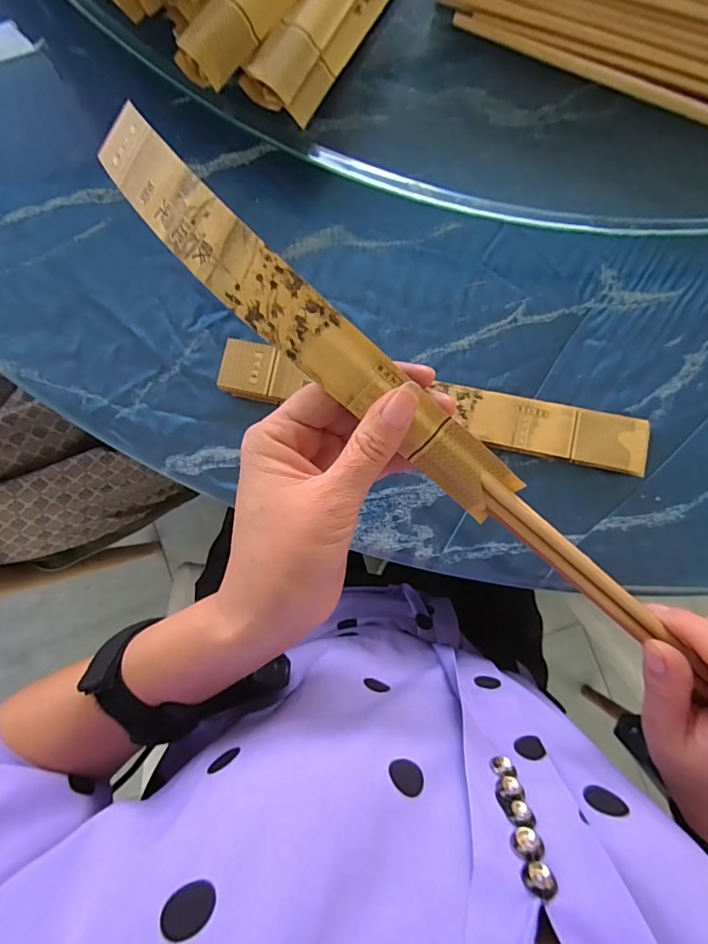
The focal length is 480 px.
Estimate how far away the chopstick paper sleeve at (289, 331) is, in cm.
20.8
